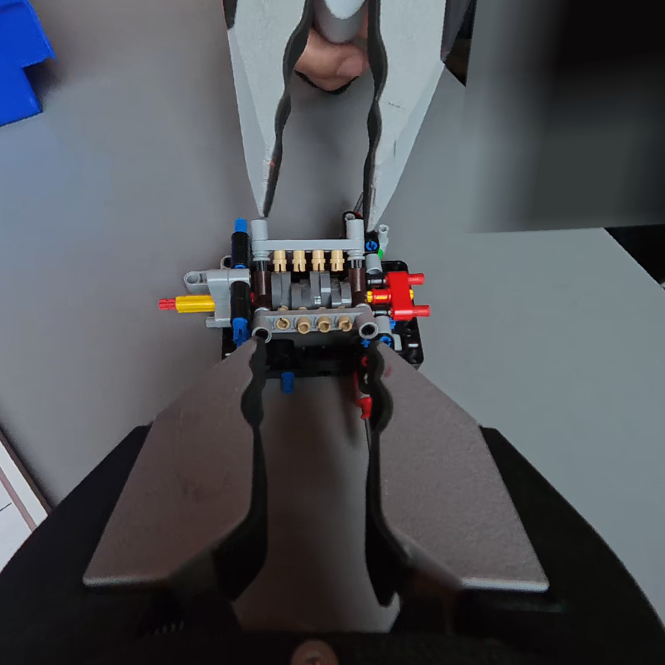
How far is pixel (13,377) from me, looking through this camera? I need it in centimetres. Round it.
17 centimetres

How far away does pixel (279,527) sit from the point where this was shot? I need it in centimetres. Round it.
15 centimetres

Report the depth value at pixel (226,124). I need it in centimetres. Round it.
26 centimetres

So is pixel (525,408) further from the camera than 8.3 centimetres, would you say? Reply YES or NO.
YES

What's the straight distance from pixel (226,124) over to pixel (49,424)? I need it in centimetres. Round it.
19 centimetres

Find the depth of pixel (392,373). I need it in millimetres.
111 millimetres

